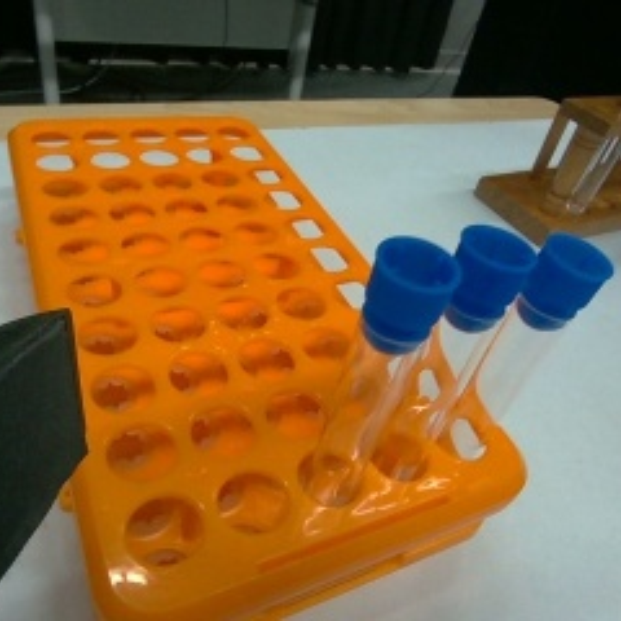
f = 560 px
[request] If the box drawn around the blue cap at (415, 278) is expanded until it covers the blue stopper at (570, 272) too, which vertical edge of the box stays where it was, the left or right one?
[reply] left
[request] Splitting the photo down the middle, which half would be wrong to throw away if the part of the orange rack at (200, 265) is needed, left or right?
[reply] left
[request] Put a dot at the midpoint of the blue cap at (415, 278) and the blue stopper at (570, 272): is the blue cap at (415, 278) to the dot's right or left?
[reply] left
